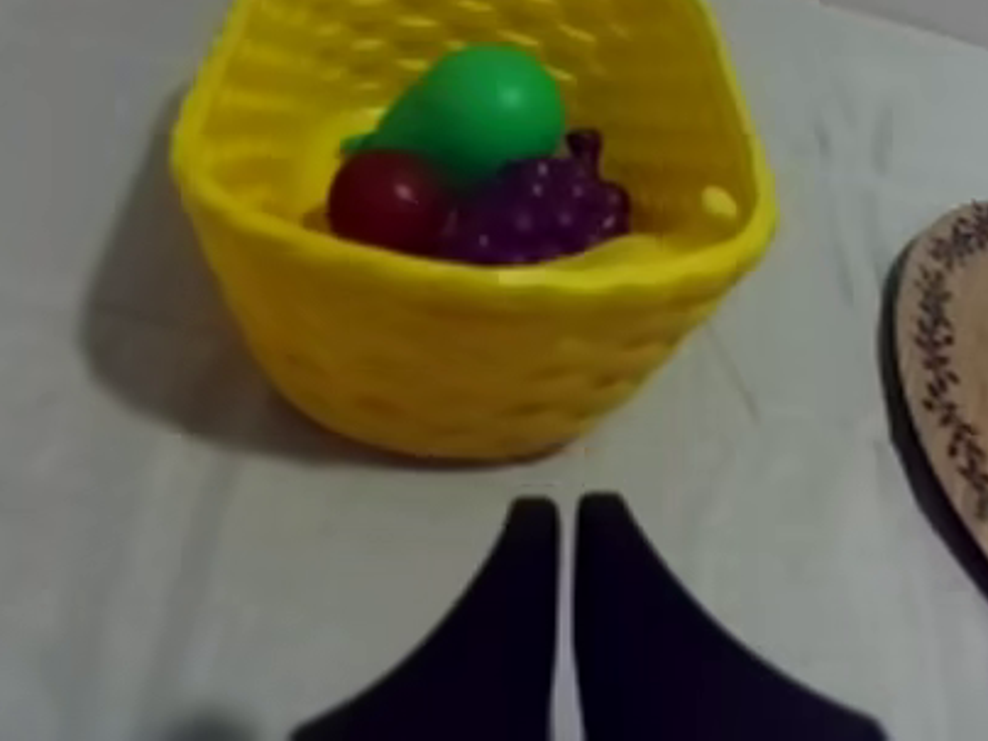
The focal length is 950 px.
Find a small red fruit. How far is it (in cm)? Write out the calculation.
Pixel: (387, 199)
Opposite edges: (330, 184), (447, 212)
Apparent size = √((447 - 330)² + (212 - 184)²) = 120 px
True size ≈ 4.5 cm
Distance = focal length · true size / apparent size = 950 · 4.5 / 120 = 35.6 cm
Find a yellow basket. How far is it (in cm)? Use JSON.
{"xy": [451, 358], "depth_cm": 25.2}
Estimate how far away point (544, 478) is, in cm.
31.3
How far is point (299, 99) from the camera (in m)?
0.374
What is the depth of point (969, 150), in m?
0.517
